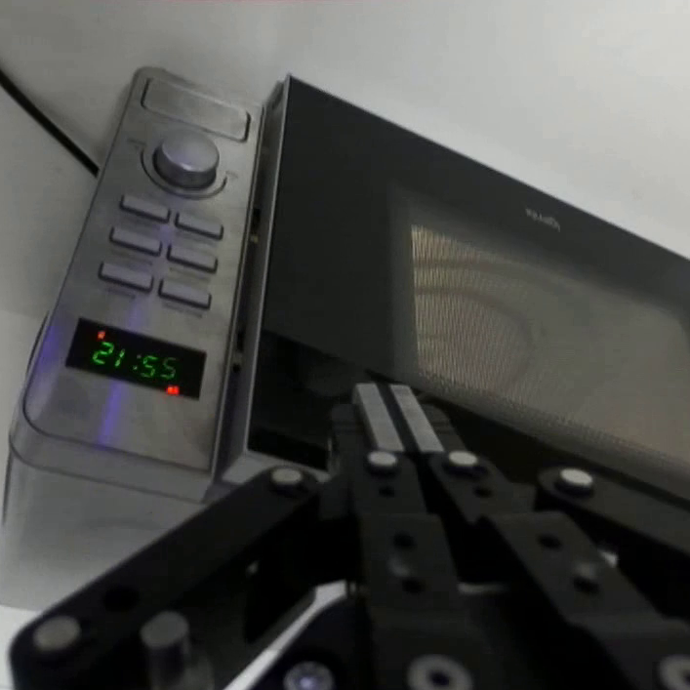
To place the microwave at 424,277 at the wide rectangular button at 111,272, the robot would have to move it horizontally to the left in the image.
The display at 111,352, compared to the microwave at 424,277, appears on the left side in the image.
